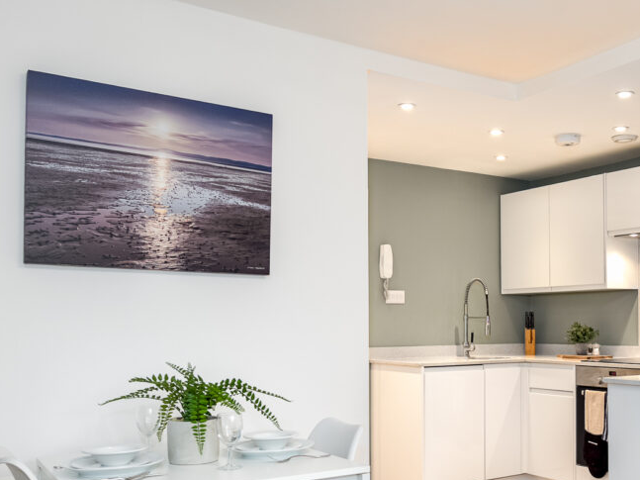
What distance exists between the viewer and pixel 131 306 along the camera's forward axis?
316 centimetres

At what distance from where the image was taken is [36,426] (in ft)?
9.70

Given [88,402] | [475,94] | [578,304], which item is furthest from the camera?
[578,304]

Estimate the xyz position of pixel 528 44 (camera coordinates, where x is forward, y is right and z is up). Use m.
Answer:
(3.62, 0.97, 0.90)

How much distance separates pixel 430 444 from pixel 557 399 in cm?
91

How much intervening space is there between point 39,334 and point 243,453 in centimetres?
85

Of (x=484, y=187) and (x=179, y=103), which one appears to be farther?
(x=484, y=187)

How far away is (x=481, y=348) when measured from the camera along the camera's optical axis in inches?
234

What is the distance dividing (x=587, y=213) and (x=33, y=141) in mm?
3619

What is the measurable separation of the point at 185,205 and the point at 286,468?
1.19 metres

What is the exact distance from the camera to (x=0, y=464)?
279 centimetres

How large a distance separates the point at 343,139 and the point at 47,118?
119cm

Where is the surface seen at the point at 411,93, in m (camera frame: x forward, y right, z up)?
(4.12, 0.48, 0.74)

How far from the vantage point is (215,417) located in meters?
2.72

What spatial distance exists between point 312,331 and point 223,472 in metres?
1.07

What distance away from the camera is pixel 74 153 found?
10.1 ft

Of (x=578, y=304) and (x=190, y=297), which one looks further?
(x=578, y=304)

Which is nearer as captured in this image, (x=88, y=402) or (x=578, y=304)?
(x=88, y=402)

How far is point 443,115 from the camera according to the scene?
4481mm

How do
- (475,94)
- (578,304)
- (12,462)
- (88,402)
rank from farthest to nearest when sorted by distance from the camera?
(578,304) > (475,94) > (88,402) > (12,462)

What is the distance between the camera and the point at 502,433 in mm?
5073

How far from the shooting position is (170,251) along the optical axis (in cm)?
320

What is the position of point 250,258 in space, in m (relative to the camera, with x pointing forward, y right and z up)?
(3.33, -0.26, -0.09)
